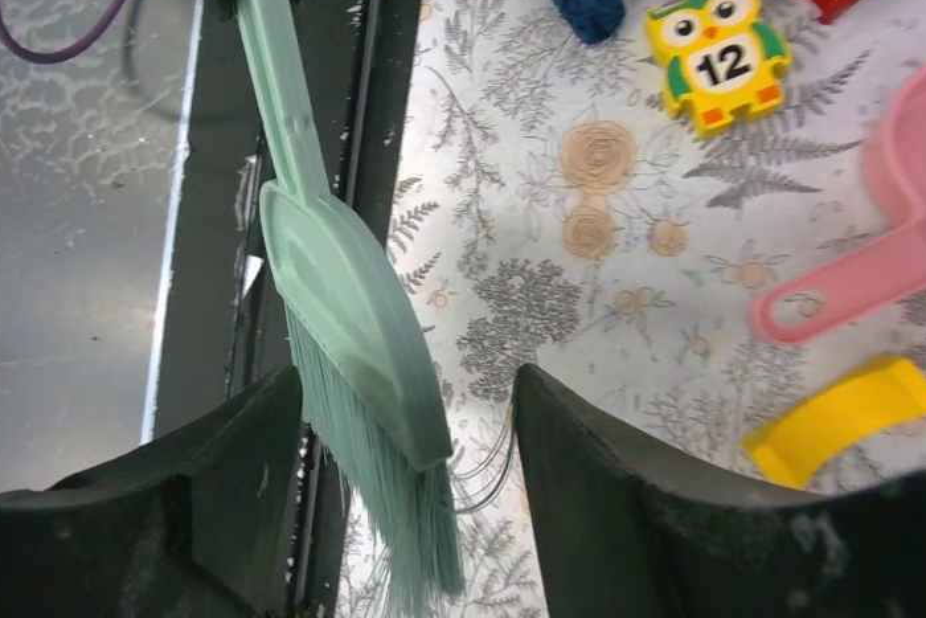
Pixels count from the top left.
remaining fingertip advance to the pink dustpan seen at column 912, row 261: 8.2 centimeters
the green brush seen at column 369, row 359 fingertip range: 2.3 centimeters
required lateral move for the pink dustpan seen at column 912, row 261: right
